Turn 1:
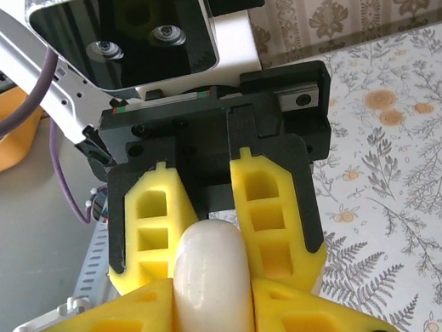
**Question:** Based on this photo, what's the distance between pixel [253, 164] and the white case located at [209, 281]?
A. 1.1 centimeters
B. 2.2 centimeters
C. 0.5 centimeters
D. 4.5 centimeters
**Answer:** D. 4.5 centimeters

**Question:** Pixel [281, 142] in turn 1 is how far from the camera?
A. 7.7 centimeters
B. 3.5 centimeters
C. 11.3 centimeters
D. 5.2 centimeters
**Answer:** C. 11.3 centimeters

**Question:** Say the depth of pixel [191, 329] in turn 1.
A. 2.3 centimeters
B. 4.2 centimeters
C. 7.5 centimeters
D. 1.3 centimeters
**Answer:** C. 7.5 centimeters

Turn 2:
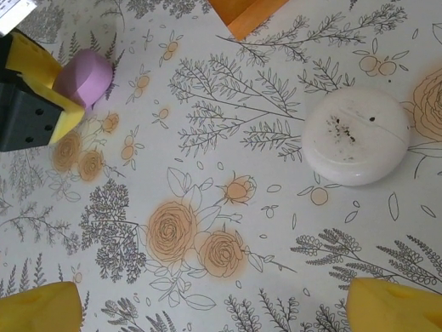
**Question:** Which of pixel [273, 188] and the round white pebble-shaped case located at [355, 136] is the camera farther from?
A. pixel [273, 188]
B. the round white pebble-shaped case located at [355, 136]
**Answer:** A. pixel [273, 188]

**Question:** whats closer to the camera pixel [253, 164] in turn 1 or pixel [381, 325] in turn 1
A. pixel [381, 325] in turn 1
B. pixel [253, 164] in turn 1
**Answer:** A. pixel [381, 325] in turn 1

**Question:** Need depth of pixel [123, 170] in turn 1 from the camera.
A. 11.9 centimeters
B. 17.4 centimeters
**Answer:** A. 11.9 centimeters

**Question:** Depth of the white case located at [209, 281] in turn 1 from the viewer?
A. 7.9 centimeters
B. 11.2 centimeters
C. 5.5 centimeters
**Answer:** A. 7.9 centimeters

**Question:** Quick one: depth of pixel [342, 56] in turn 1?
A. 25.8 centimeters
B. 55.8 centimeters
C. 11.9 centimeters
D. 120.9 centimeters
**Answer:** B. 55.8 centimeters

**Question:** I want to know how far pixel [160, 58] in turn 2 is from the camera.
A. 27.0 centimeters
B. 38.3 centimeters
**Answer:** A. 27.0 centimeters

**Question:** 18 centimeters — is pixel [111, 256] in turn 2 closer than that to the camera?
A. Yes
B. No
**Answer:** B. No

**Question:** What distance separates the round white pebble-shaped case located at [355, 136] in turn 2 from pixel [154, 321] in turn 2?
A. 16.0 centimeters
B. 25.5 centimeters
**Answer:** A. 16.0 centimeters

